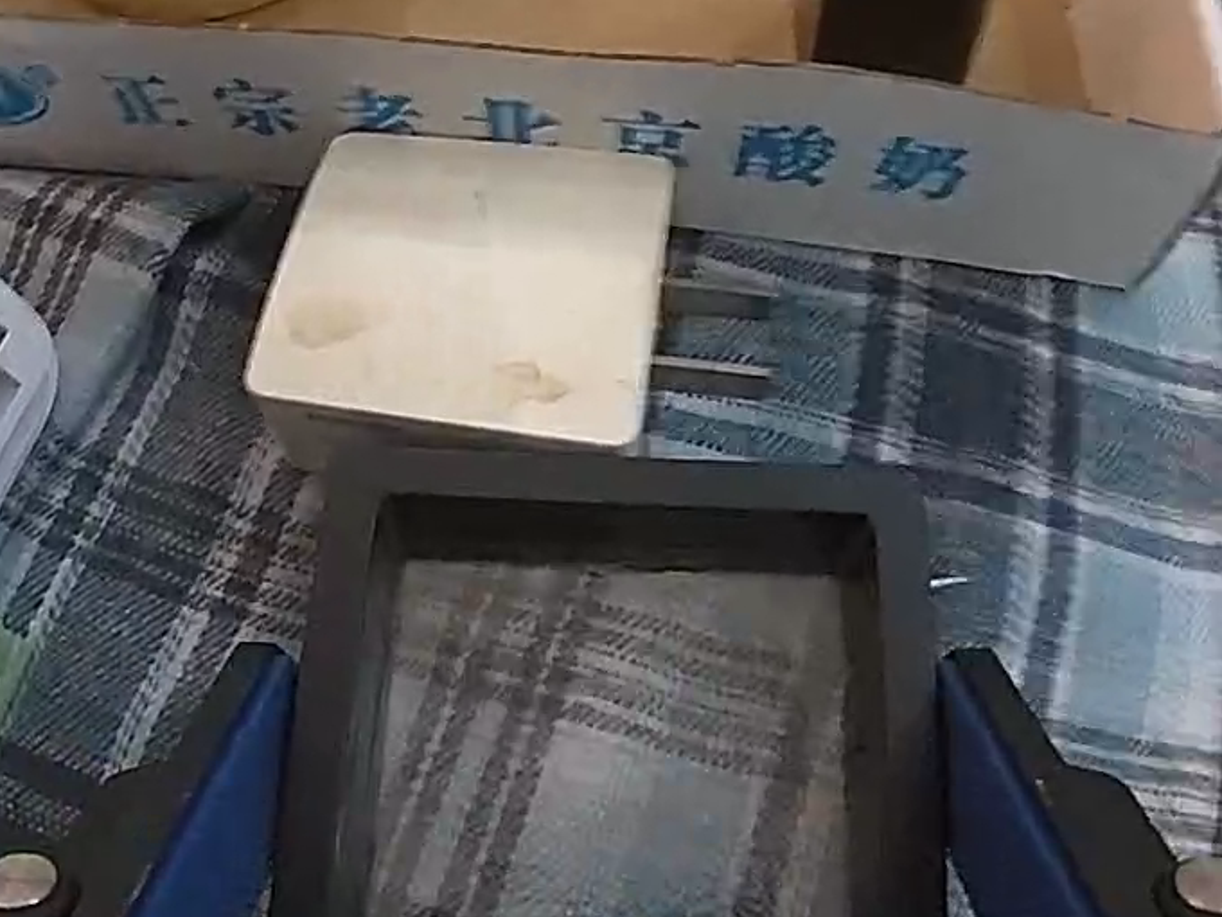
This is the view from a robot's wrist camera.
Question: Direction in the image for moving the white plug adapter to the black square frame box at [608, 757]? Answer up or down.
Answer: down

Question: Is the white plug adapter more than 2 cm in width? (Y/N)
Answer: Y

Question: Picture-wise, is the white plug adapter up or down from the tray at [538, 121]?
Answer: down

